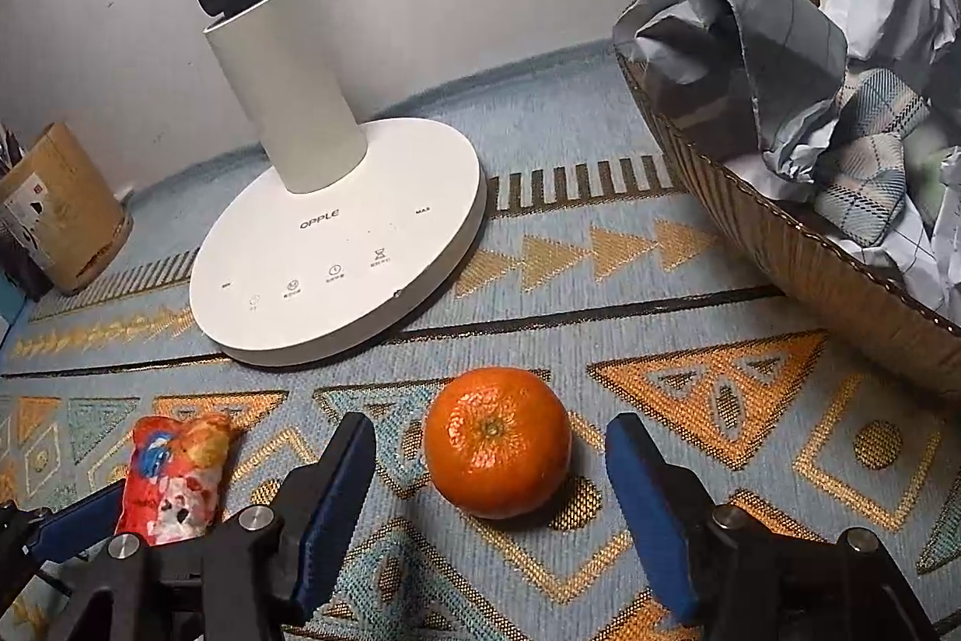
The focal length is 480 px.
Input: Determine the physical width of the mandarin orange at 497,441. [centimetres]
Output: about 4 centimetres
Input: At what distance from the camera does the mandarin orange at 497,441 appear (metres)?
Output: about 0.11 metres
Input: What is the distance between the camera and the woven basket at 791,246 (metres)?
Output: about 0.08 metres
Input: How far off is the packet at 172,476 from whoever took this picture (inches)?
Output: about 5 inches
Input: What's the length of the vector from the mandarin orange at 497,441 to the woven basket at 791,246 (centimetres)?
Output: about 8 centimetres
